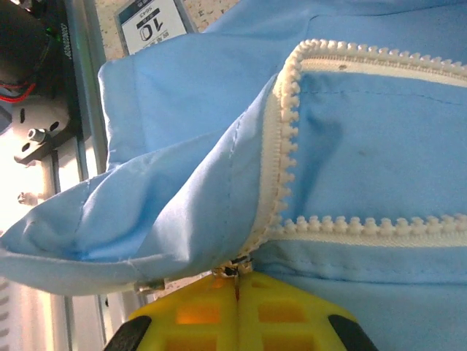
**Question:** Based on the wrist camera, what up or down move of the end effector aligns it with the zipper strip @ (331, 50), in cm?
**Answer:** 6.9 cm up

**Question:** Please check if the fingers are aligned to the zipper teeth @ (317, 49) within 3 cm.
**Answer:** no

**Question:** My fingers vs the zipper strip @ (331, 50): how far apart, left to right, in cm?
**Answer:** 2.9 cm right

**Question:** What forward advance puts the fingertips level with the zipper strip @ (331, 50), in cm?
**Answer:** 2.9 cm

**Question:** Could you estimate how far the zipper teeth @ (317, 49) is from the camera, in cm?
**Answer:** 8.8 cm

